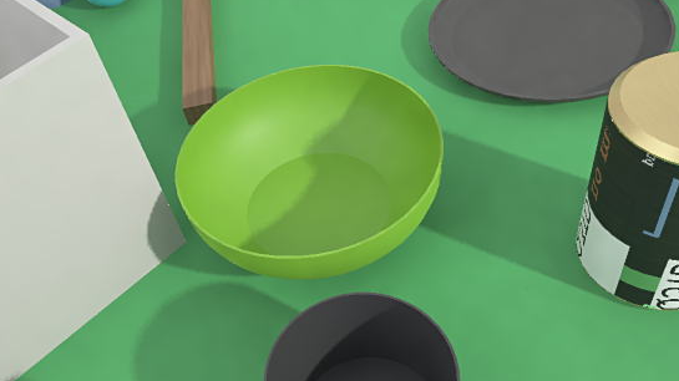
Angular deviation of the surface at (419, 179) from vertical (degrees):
43 deg
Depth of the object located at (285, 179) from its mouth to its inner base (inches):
1.9 inches
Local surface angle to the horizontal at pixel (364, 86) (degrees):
81 deg
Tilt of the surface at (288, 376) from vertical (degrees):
5 deg
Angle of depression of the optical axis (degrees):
48 deg
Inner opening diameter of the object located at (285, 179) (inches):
5.9 inches
